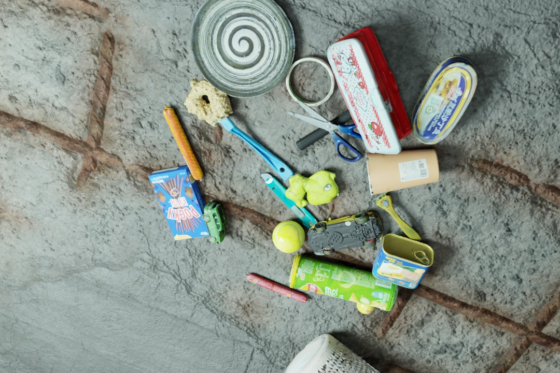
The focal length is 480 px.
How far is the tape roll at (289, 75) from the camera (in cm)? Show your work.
Endpoints: (310, 56), (311, 106)
Physical span: about 8.8 cm
Span in the image = sqrt((311 - 310)^2 + (106 - 56)^2) = 50 px
Distance = focal length * physical span / span in the image = 480 * 8.8 / 50 = 84.5 cm
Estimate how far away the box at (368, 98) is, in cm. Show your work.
Endpoints: (346, 35), (397, 153)
Physical span: about 21.0 cm
Span in the image = sqrt((397 - 346)^2 + (153 - 35)^2) = 129 px
Distance = focal length * physical span / span in the image = 480 * 21.0 / 129 = 78.1 cm
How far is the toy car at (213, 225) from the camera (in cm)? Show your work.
Endpoints: (210, 201), (219, 243)
Physical span: about 8.8 cm
Span in the image = sqrt((219 - 210)^2 + (243 - 201)^2) = 43 px
Distance = focal length * physical span / span in the image = 480 * 8.8 / 43 = 98.2 cm
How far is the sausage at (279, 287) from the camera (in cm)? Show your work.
Endpoints: (246, 275), (307, 300)
Physical span: about 14.6 cm
Span in the image = sqrt((307 - 246)^2 + (300 - 275)^2) = 66 px
Distance = focal length * physical span / span in the image = 480 * 14.6 / 66 = 106.2 cm
